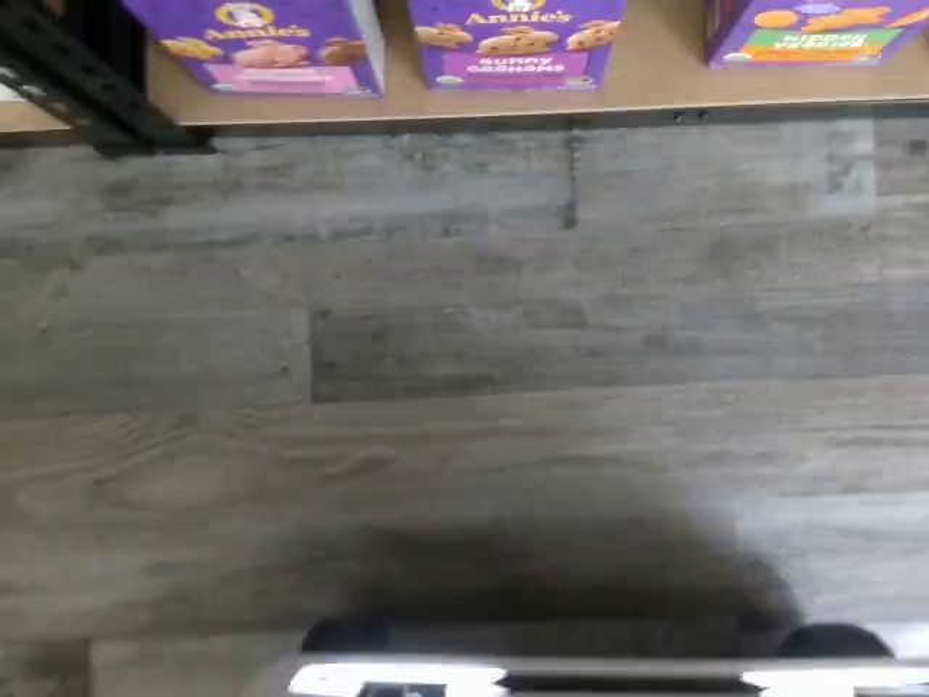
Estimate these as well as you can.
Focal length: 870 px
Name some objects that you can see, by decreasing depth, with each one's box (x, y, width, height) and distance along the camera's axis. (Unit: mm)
- purple snack box: [409, 0, 217, 91], 616 mm
- purple snack box: [123, 0, 262, 97], 598 mm

